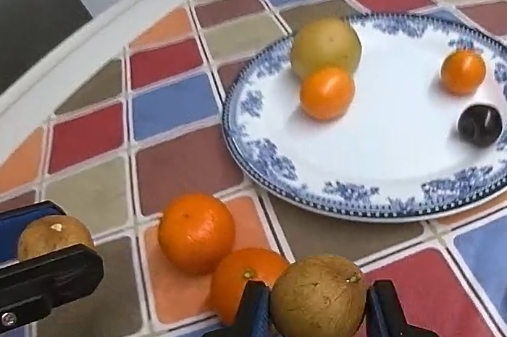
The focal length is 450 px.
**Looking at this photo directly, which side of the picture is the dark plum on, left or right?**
right

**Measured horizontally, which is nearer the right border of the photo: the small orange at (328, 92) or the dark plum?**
the dark plum

